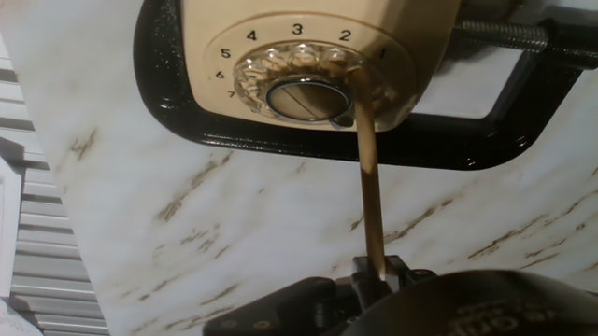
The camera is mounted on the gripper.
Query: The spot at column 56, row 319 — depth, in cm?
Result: 55.8 centimeters
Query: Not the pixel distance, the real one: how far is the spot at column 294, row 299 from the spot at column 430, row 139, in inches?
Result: 9.3 inches
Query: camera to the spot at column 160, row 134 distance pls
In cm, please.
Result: 34.3 centimeters
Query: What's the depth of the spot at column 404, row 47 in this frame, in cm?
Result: 18.9 centimeters
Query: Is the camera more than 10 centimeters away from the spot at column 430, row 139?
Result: yes
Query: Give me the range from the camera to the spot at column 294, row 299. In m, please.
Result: 0.126 meters
